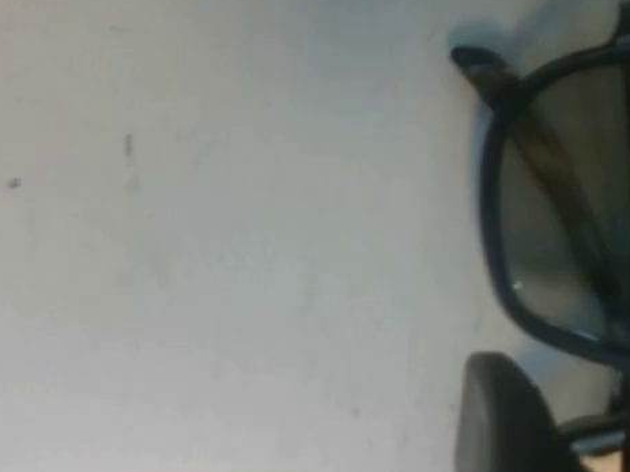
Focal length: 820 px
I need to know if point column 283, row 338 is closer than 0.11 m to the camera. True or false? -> false
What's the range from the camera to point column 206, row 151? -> Measured from the camera, point column 206, row 151 is 19.1 cm away.
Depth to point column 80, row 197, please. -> The distance from the camera to point column 80, row 197 is 18.6 cm.
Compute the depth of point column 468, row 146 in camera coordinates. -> The z-distance from the camera to point column 468, row 146 is 20.3 cm.
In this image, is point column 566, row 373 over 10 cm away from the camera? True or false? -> true
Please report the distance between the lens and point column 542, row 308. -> The depth of point column 542, row 308 is 20.4 cm.
